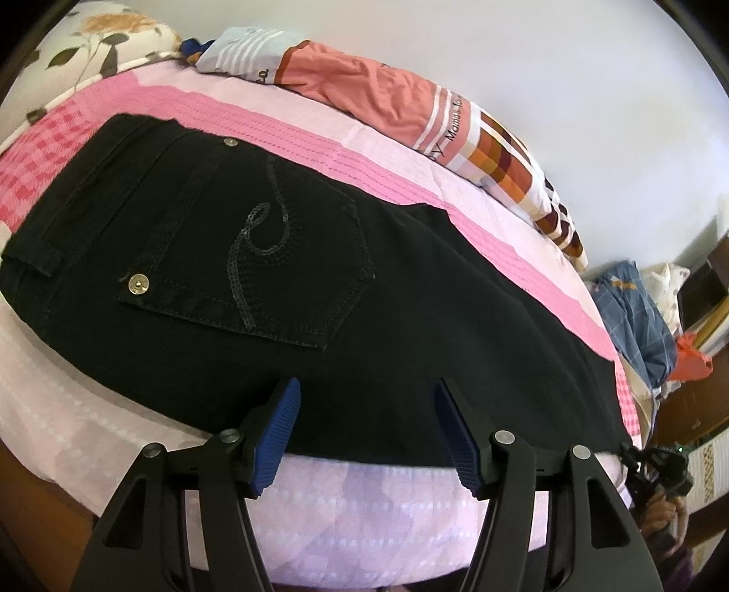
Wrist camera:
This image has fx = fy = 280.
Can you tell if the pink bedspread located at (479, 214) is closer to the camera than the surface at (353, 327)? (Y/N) N.
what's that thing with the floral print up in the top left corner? a cream pillow or cushion
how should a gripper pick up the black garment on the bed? pinch an edge and lift slowly
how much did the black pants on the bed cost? there's no way to tell the price from the photo.
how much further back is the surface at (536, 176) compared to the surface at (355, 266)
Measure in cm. 33.6
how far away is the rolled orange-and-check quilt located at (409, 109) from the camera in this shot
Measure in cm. 39.5
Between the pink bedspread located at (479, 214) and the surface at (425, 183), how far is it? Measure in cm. 11.1
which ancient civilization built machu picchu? machu picchu was built by the inca.
